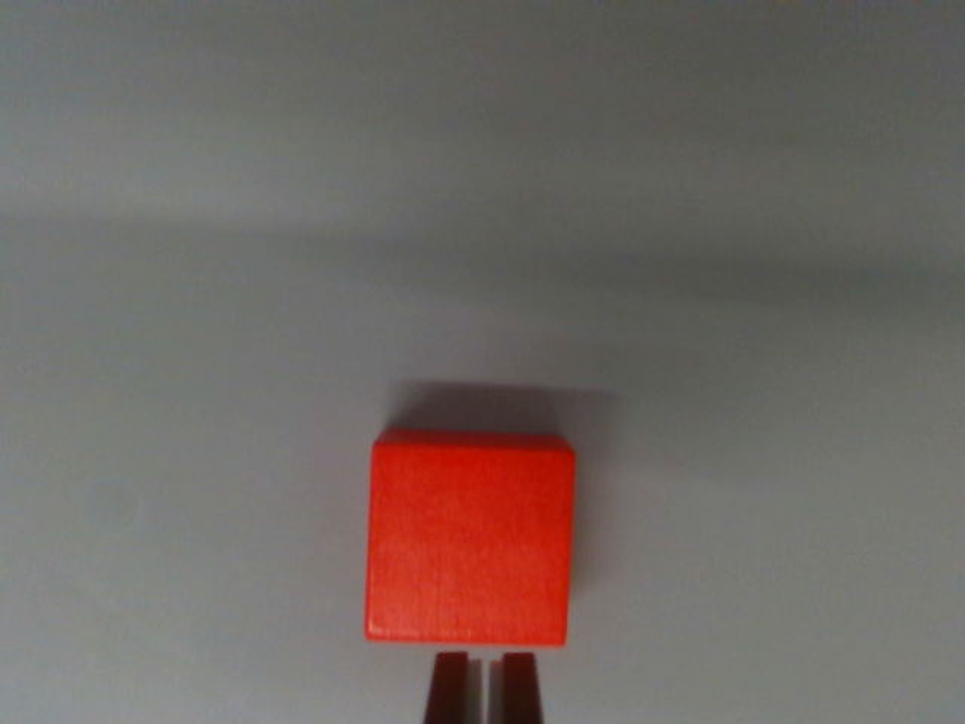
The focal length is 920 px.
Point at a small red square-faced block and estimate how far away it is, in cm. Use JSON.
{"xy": [471, 509], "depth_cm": 19.9}
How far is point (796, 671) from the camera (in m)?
0.223
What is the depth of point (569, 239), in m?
0.213
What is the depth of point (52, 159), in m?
0.210
